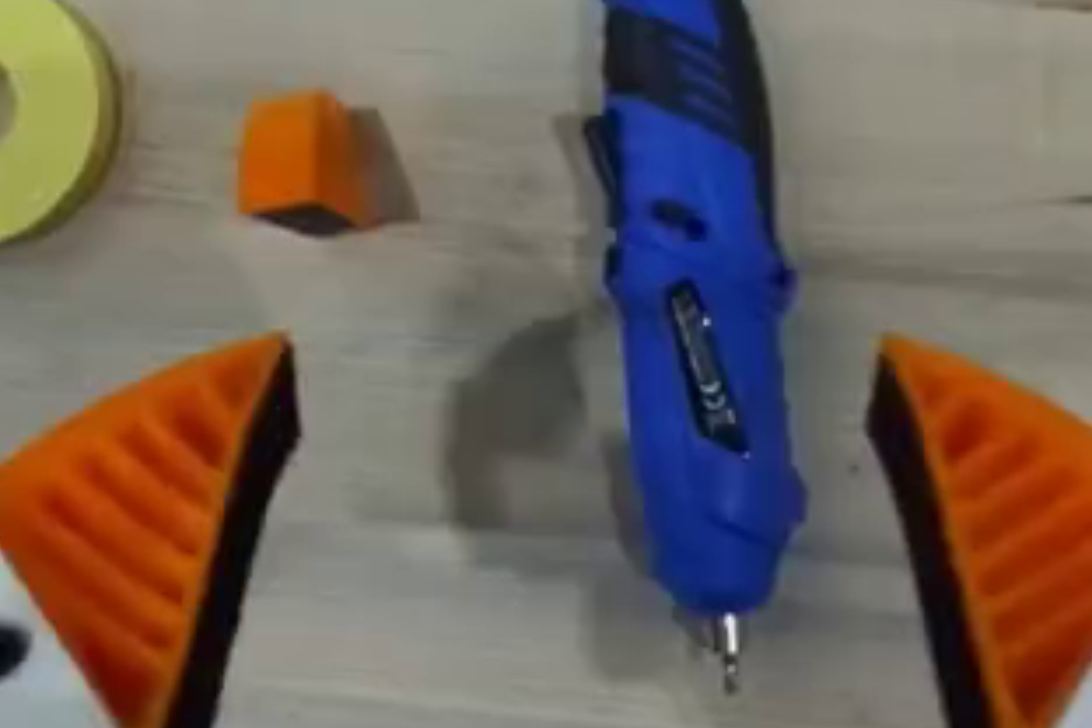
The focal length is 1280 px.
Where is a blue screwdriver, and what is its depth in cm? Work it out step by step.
Pixel: (698, 278)
Endpoints: (621, 317), (791, 293)
Span in pixels = √((791 − 621)² + (317 − 293)²) = 172 px
True span ≈ 5.1 cm
Distance from the camera = focal length × true span ÷ span in pixels = 1280 × 5.1 ÷ 172 = 38.0 cm
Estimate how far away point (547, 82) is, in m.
0.41
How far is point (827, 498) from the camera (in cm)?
40.8
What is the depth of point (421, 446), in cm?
41.2
